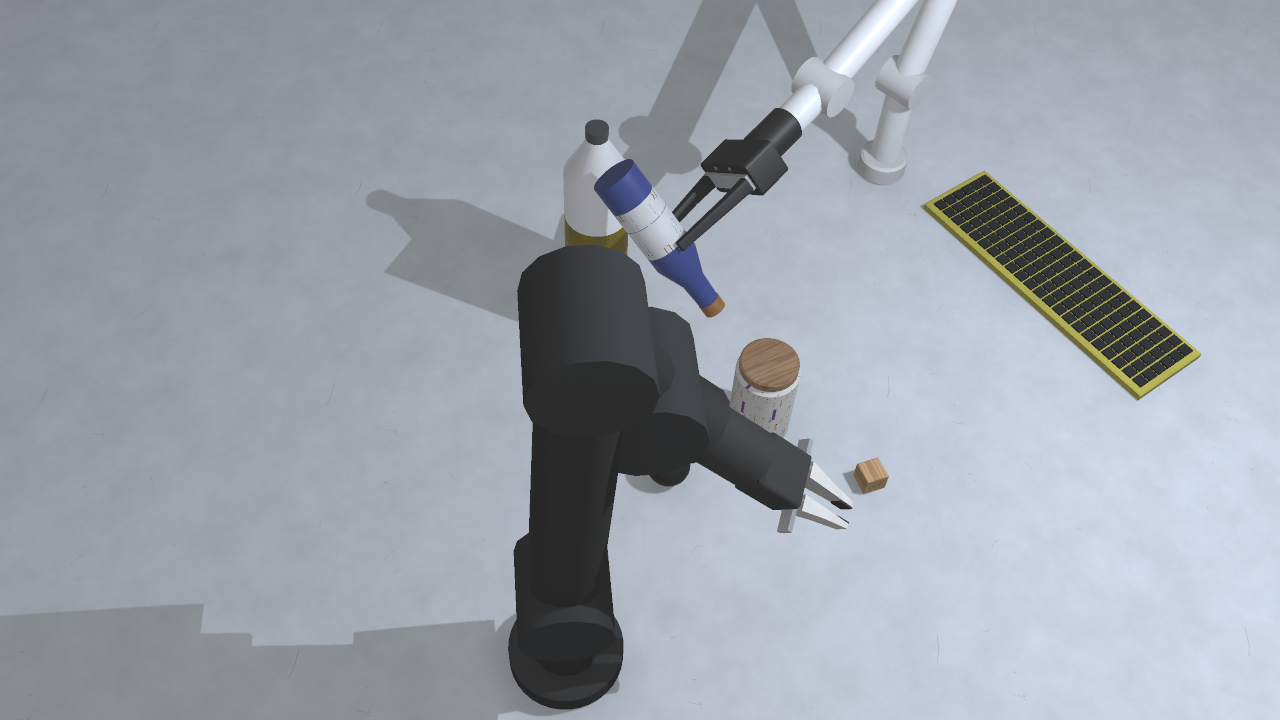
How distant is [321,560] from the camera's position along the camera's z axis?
151.0 cm

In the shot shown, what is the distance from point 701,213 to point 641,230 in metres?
0.387

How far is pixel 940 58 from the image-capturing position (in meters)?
2.101

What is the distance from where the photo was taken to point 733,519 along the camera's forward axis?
1562 millimetres

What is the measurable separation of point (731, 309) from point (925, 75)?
0.440 m

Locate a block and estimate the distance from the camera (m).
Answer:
[870,475], 1.571 m

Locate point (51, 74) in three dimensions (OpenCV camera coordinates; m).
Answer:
(-0.970, -0.470, 2.008)

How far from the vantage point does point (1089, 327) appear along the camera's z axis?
1.747m

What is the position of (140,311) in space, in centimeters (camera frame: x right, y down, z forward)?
(-70.8, -6.9, 172.8)

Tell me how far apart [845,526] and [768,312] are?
595 mm

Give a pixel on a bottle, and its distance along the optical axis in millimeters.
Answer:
(656, 231), 1504 millimeters

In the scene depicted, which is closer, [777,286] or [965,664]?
[965,664]

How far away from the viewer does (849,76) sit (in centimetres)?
160.5

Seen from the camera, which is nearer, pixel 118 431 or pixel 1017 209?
pixel 118 431

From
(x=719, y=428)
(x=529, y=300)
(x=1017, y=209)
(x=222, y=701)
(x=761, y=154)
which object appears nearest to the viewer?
(x=529, y=300)

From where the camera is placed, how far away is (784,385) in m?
1.513

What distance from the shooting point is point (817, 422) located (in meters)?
1.654

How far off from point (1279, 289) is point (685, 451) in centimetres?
120.4

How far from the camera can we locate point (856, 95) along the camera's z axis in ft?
6.691
